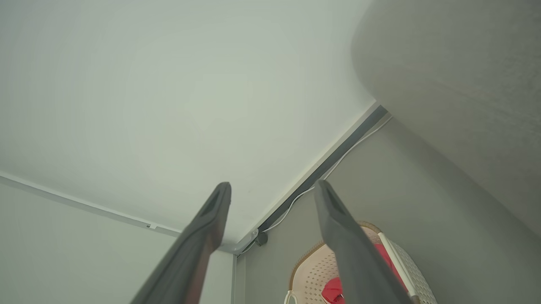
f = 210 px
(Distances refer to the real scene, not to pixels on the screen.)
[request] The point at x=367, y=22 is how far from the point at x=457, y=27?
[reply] It's about 22.5 cm.
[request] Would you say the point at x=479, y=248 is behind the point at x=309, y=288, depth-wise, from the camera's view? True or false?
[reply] false
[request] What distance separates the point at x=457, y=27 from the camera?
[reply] It's 20.6 cm away.
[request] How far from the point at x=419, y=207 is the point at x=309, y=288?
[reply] It comes to 34.8 cm.
